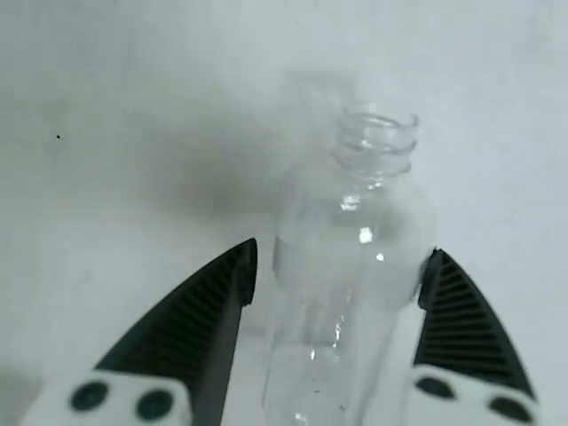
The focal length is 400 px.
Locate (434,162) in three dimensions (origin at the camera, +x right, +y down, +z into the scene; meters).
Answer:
(0.044, -0.016, 0.125)

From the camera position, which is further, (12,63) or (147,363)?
(12,63)

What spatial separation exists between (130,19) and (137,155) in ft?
0.133

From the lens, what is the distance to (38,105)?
127 mm

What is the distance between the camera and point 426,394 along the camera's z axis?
0.075 meters

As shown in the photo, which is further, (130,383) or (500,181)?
(500,181)

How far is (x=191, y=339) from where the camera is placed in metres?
0.093

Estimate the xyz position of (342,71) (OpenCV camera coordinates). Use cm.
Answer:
(1.4, -4.0, 11.4)

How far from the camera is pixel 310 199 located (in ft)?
0.438

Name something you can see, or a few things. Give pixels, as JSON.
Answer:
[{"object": "uncapped bottle", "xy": [355, 265]}]

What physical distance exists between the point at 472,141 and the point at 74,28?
4.75 inches

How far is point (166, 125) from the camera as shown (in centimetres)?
12.6

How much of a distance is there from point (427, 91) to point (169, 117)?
0.077 meters

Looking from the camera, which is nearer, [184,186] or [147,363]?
[147,363]

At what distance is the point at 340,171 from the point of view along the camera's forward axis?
0.130m

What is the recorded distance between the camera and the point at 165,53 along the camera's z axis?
11.6cm

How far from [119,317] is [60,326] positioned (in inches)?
1.14

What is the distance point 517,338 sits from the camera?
0.531 ft
